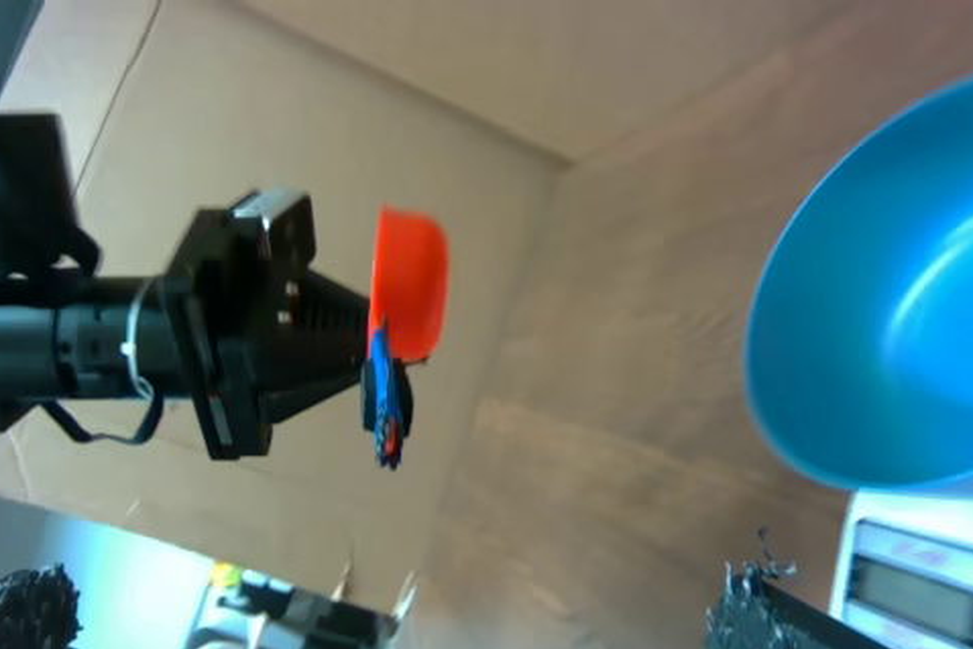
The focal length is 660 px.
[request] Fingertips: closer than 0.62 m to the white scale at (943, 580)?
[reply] yes
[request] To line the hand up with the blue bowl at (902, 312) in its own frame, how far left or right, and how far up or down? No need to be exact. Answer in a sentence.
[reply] The sideways and vertical offset from the gripper's axis to the blue bowl at (902, 312) is 0.24 m to the right and 0.04 m down.
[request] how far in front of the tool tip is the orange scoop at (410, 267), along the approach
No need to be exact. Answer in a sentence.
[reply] The axial distance from the jaws to the orange scoop at (410, 267) is 0.17 m.
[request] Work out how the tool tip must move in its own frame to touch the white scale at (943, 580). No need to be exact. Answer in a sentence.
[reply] The TCP reaches the white scale at (943, 580) after a tool-frame translation of 0.23 m to the right, 0.13 m down and 0.15 m forward.
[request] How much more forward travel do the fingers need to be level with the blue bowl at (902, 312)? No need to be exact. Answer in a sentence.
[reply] Measured along the approach axis, the fingertips are short of the blue bowl at (902, 312) by 0.23 m.
